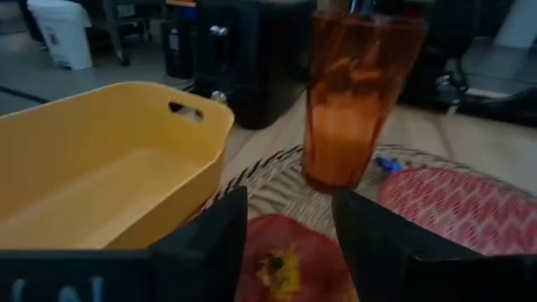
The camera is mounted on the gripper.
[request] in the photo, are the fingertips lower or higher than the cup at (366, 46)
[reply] Lower
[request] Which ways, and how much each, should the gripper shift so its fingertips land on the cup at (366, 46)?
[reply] 57 millimetres right, then 61 millimetres up, then 109 millimetres forward
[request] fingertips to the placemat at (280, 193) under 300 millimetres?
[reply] Yes
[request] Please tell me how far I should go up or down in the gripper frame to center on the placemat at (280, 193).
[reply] 75 millimetres down
